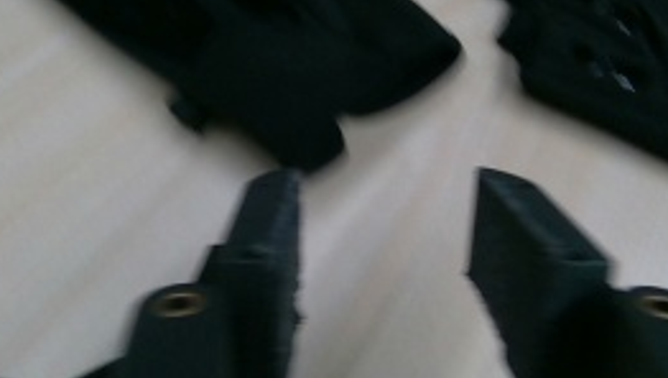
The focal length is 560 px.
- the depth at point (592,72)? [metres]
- approx. 0.19 m
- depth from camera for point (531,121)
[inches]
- approx. 8 in
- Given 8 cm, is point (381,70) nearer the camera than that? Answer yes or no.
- no
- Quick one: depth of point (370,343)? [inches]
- approx. 6 in
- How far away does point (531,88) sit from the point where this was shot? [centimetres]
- approx. 19 cm
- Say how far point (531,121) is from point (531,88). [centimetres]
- approx. 1 cm
